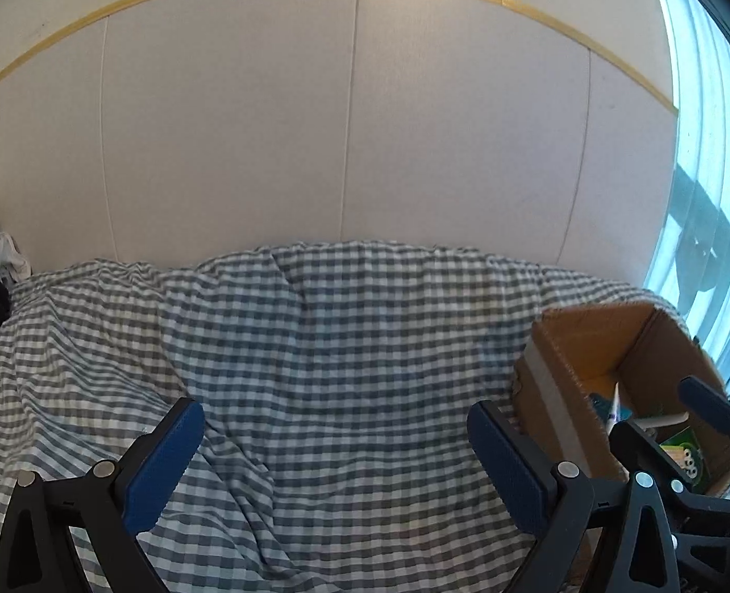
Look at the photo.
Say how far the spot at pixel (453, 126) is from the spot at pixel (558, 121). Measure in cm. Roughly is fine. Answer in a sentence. I'd say 19 centimeters.
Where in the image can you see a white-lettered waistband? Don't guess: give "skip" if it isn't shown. skip
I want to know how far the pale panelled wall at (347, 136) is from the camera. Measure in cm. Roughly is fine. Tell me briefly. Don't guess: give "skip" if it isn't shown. Close to 39 centimeters.
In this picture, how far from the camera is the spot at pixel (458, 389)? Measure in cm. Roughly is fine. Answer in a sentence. The spot at pixel (458, 389) sits about 38 centimeters away.
